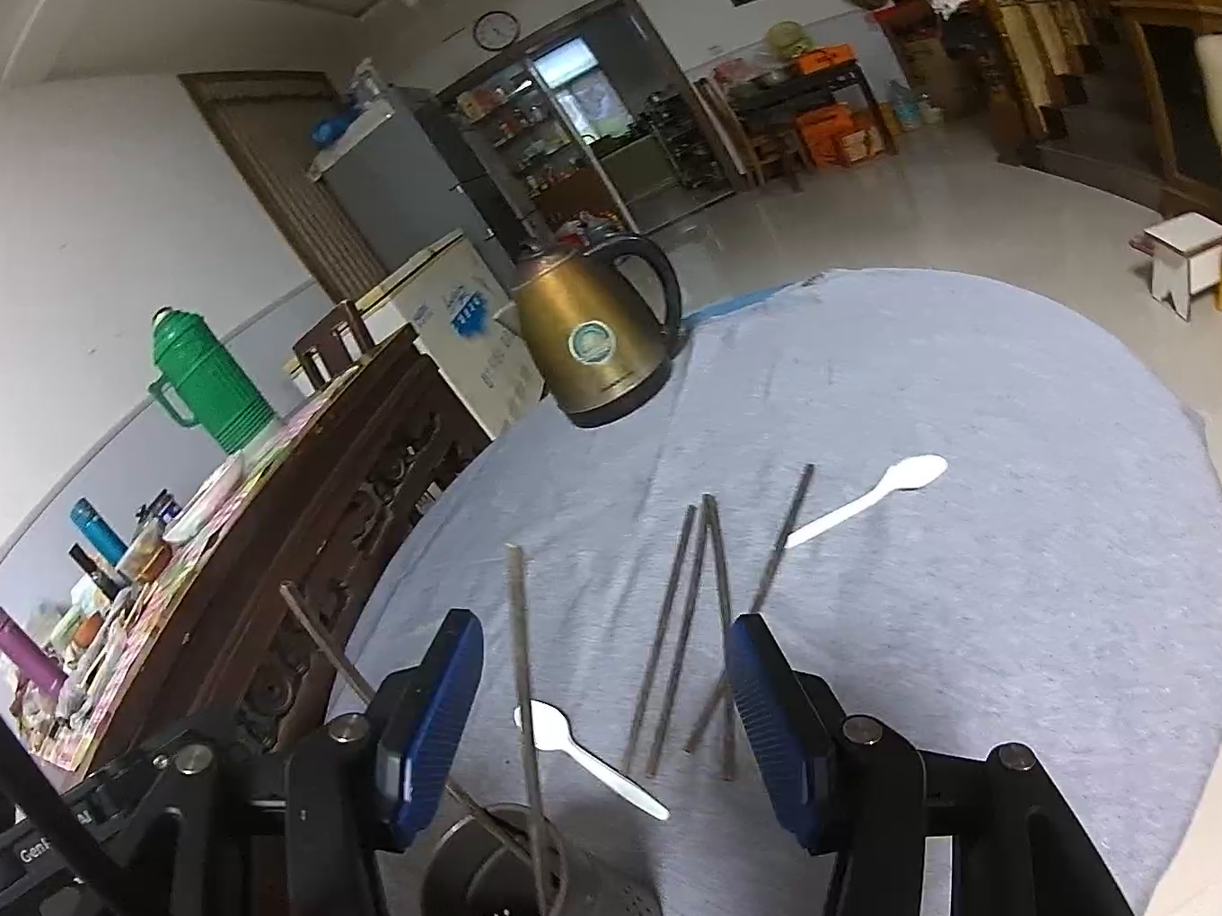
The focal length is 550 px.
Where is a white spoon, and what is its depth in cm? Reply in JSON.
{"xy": [551, 725], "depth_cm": 36.6}
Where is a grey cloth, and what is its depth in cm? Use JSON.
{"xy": [1050, 599], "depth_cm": 23.3}
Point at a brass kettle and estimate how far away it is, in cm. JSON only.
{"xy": [601, 352], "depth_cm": 63.3}
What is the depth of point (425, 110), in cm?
248.9
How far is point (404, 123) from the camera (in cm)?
232.7
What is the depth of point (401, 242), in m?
2.72
